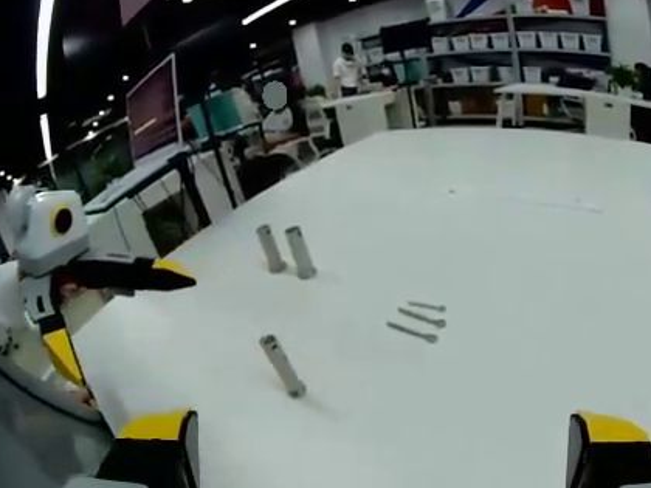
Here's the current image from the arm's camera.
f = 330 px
<question>What's the distance to pixel (518, 120) from the camera position? Answer in a sentence.</question>
<answer>It's about 400.9 cm away.</answer>
<question>What's the distance to pixel (471, 206) from the camera position? Answer in a sentence.</question>
<answer>It's about 47.2 cm away.</answer>
<question>What's the distance to pixel (533, 271) from the camera position? Answer in a sentence.</question>
<answer>It's about 30.2 cm away.</answer>
<question>What's the distance to pixel (389, 189) from the camera position? Answer in a sentence.</question>
<answer>It's about 61.5 cm away.</answer>
